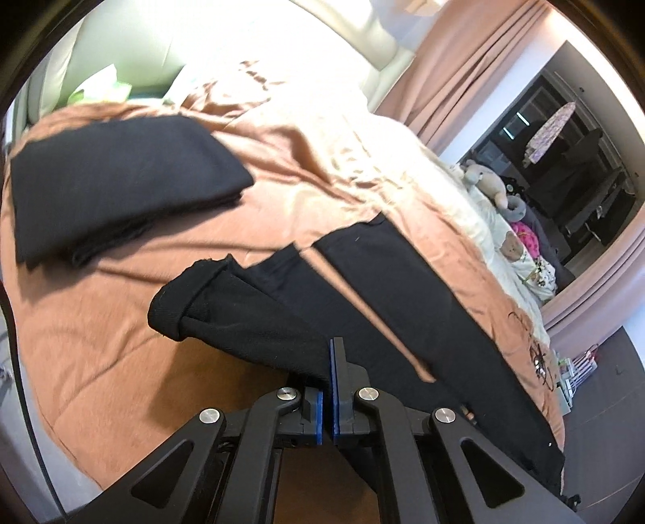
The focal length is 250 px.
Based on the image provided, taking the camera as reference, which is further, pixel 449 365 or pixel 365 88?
pixel 365 88

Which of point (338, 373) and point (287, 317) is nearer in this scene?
point (338, 373)

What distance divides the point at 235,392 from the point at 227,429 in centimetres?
11.1

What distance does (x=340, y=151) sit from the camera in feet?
1.60

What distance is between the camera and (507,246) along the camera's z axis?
130.0 cm

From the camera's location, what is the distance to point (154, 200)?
7.10 inches

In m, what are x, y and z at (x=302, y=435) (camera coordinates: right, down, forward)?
(-0.007, 0.049, 0.067)

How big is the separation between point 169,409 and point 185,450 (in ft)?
0.35

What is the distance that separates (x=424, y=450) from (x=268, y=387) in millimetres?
143

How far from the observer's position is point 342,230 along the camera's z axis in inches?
15.66

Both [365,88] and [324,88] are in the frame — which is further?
[365,88]

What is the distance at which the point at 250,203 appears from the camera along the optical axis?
0.32 m

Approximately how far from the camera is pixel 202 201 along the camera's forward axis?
0.753ft

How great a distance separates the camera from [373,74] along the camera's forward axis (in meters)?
1.02

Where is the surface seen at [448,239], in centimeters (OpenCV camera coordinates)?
(37.8, -11.7, 67.9)

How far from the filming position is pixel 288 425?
6.9 cm

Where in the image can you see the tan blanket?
(101,323)

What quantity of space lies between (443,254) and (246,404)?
0.55m
